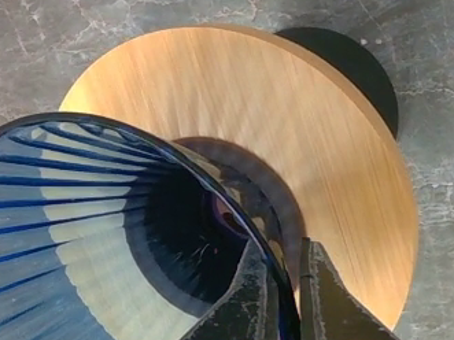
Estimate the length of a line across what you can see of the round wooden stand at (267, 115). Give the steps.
Physical size ≈ 9.2 cm
Endpoints: (144, 34), (416, 214)
Apparent size = √((416 − 144)² + (214 − 34)²) = 326 px
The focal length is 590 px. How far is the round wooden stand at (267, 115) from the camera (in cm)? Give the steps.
Distance from the camera = focal length × physical size ÷ apparent size = 590 × 9.2 ÷ 326 = 16.7 cm
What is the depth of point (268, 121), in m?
0.163
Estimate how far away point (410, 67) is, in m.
0.289
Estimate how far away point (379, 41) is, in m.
0.288
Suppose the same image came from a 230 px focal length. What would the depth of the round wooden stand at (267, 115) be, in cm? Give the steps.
Distance from the camera = focal length × physical size ÷ apparent size = 230 × 9.2 ÷ 326 = 6.5 cm
